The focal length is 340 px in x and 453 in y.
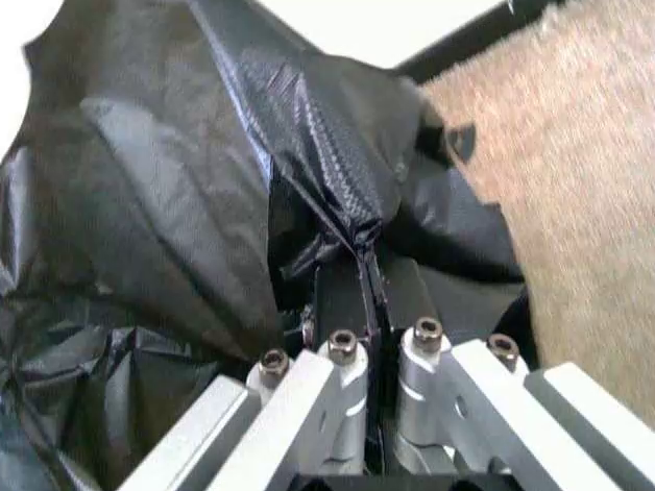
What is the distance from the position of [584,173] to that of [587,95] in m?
0.08

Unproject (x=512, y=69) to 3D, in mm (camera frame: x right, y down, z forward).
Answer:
(279, -199, 510)

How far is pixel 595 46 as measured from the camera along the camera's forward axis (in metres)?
0.46

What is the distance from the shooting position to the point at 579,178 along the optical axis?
431mm

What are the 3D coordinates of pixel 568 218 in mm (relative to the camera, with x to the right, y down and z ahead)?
(304, -26, 427)

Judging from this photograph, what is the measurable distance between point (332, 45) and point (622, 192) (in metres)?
0.41

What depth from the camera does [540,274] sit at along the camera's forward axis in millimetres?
429

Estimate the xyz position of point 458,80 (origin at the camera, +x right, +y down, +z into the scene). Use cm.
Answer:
(21.3, -20.2, 55.3)

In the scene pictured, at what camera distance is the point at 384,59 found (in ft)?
1.83

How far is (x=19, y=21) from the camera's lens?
0.46 m

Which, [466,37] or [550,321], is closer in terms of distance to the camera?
[550,321]

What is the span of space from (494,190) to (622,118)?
154mm

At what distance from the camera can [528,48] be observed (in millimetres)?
503

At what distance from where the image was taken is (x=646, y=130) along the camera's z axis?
40.6 cm

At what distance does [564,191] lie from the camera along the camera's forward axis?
437mm

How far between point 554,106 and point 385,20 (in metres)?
0.25

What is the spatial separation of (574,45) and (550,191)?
16.4 cm

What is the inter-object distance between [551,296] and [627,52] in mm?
256

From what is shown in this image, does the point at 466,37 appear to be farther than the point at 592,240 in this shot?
Yes

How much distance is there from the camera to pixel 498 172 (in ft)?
1.60
